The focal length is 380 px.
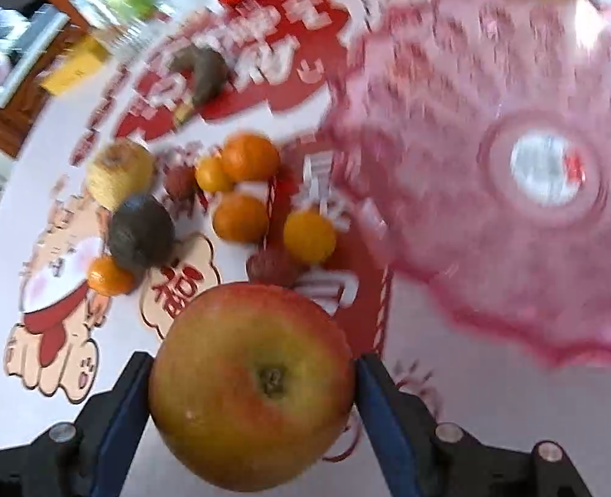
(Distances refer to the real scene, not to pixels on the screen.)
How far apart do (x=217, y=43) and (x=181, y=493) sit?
19.59 inches

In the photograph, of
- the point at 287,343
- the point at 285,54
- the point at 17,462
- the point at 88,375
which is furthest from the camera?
the point at 285,54

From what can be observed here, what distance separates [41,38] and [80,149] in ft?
4.639

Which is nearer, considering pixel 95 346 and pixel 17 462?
pixel 17 462

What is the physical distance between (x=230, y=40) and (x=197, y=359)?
454 millimetres

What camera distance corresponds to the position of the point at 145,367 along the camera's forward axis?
0.100 meters

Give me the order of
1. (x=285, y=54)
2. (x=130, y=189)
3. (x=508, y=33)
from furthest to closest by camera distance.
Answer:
(x=285, y=54)
(x=130, y=189)
(x=508, y=33)

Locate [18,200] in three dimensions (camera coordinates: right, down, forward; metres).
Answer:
(-0.489, -0.089, 0.502)

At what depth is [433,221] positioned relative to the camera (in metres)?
0.229

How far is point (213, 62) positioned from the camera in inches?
14.44

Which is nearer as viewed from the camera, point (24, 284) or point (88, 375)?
point (88, 375)

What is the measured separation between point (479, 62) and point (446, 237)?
0.453 ft

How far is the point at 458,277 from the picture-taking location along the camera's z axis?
20.9 centimetres

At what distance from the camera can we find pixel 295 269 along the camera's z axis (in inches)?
9.32

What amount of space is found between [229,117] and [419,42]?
0.650ft

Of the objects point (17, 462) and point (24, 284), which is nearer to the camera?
point (17, 462)

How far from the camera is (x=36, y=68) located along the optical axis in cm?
118.9

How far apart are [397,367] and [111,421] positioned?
163 millimetres

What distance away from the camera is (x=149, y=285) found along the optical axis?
29.4cm

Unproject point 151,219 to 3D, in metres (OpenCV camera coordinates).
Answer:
(-0.116, -0.023, 0.268)

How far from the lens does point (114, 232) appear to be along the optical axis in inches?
10.49

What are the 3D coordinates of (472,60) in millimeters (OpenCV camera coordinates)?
(128, -138, 233)

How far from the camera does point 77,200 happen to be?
40.6 cm
